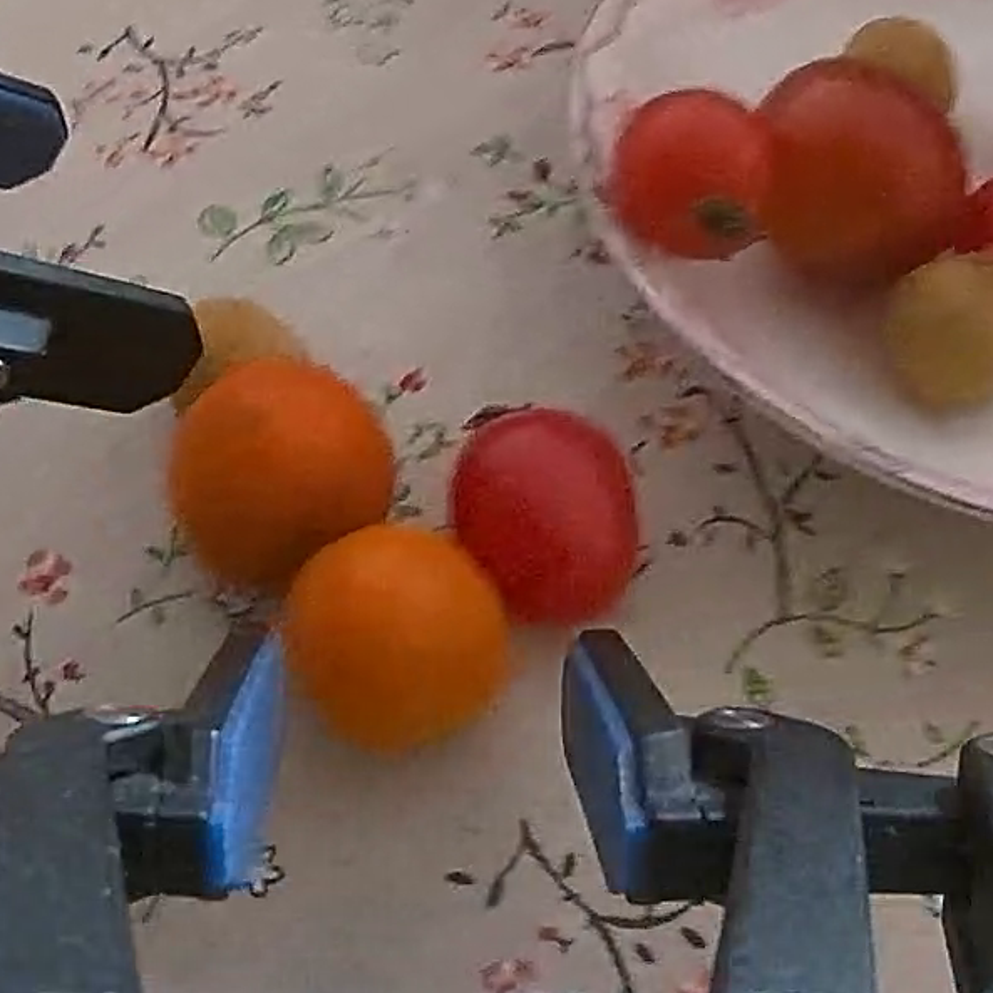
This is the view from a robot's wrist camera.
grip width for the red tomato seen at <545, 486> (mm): 29
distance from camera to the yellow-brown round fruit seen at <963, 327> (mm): 197
